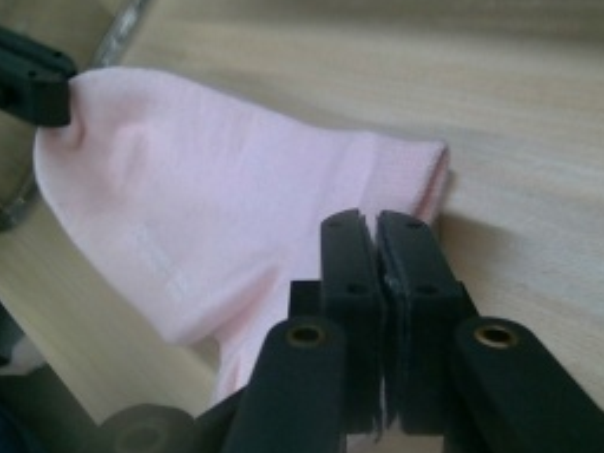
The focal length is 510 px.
1. In the actual world, the spot at pixel x=253, y=225 is how far from the spot at pixel x=532, y=175? Give it in cm. Tell me briefly.
Somewhere around 8.2 cm.
2. Find the depth of the spot at pixel x=284, y=246. Give it in cm. Answer in a sentence.
I'd estimate 15.2 cm.
3. How far from the camera would you say the spot at pixel x=263, y=263 is? Give it in cm. Answer in a sentence.
It's about 15.4 cm away.
